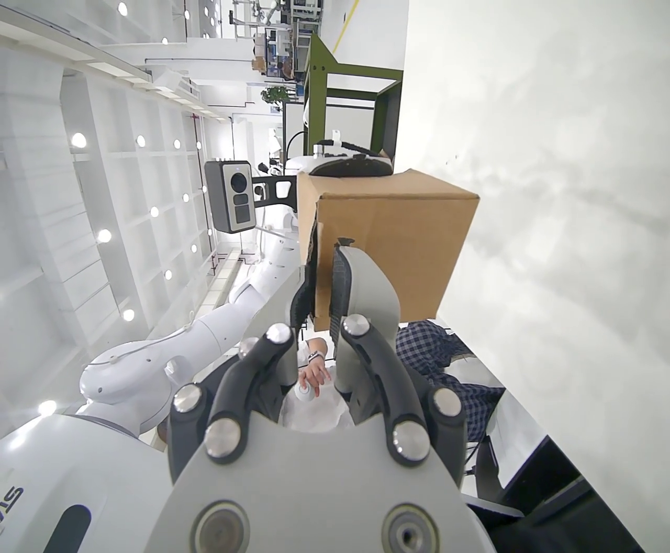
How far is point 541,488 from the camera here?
0.504 metres

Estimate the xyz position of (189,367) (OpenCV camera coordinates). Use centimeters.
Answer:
(-24.6, 18.2, 44.1)

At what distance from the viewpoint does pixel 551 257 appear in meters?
0.230

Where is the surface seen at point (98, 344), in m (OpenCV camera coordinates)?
(-3.415, 1.175, 3.570)

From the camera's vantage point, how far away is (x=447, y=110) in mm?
367

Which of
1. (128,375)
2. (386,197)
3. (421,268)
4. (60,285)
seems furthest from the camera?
(60,285)

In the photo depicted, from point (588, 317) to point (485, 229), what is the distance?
0.490 feet

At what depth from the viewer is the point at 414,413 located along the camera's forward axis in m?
0.061

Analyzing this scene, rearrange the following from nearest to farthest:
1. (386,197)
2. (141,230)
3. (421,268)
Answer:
(386,197), (421,268), (141,230)

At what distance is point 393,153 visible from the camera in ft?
3.292

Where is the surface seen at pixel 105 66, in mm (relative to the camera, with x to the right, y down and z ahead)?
(-3065, -2757, 3142)

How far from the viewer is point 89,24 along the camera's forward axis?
2.868 metres

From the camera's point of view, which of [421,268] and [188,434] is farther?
[421,268]

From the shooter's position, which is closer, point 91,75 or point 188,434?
point 188,434

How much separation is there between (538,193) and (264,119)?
6330 millimetres

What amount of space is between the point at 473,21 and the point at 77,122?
16.334 ft

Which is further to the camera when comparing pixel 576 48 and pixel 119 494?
pixel 119 494

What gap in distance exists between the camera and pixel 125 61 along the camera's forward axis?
3614mm

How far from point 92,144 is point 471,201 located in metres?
5.051

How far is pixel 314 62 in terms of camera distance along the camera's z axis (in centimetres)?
69.7

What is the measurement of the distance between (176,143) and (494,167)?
6509 mm

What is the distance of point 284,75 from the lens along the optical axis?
417.0 centimetres

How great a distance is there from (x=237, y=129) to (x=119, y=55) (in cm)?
243.4
